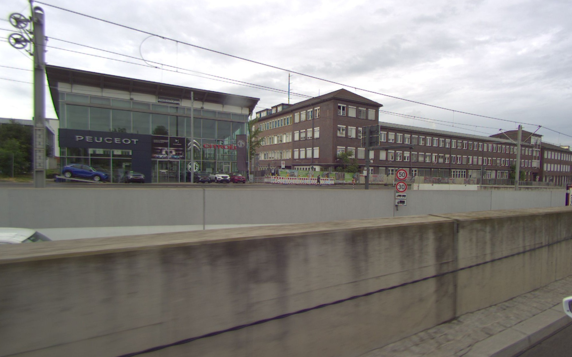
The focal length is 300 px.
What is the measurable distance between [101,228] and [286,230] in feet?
22.4

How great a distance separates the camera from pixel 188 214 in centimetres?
1083

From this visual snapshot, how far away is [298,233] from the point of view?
1325cm

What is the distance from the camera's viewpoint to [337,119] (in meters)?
55.9

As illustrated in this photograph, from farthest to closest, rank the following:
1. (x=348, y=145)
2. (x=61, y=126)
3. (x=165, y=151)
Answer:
(x=348, y=145) > (x=165, y=151) > (x=61, y=126)

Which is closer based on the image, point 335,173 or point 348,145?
point 335,173

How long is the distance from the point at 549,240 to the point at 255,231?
9466mm

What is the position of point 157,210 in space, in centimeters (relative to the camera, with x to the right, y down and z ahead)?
(-439, 105, 1029)

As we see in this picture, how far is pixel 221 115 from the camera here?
145ft

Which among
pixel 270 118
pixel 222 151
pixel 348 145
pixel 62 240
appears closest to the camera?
pixel 62 240

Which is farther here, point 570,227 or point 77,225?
point 77,225

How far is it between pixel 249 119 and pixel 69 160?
2775 centimetres

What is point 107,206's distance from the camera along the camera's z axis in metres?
9.53

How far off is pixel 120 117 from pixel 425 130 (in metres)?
64.0

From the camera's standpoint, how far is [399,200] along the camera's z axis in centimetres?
1626

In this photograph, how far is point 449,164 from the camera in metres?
77.0

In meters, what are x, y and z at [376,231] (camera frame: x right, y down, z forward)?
(4.81, 2.72, 15.82)

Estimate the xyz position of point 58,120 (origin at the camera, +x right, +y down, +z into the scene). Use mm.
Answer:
(-25585, -6274, 33908)

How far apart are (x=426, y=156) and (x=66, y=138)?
70704 mm

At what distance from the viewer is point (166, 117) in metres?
43.9

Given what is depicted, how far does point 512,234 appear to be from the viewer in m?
3.64

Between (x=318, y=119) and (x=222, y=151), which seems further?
(x=318, y=119)

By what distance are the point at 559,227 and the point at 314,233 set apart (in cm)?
989
